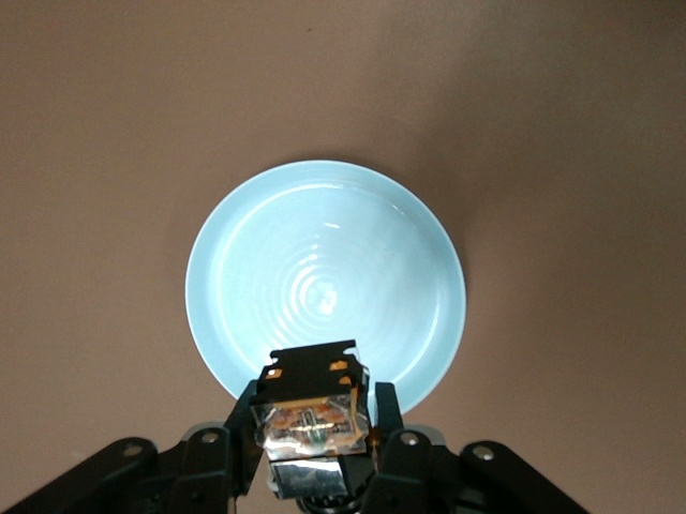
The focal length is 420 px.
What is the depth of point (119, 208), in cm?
29.5
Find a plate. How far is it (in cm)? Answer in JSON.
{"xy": [317, 252], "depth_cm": 28.2}
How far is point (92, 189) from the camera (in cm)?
29.4
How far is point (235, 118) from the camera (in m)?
0.276
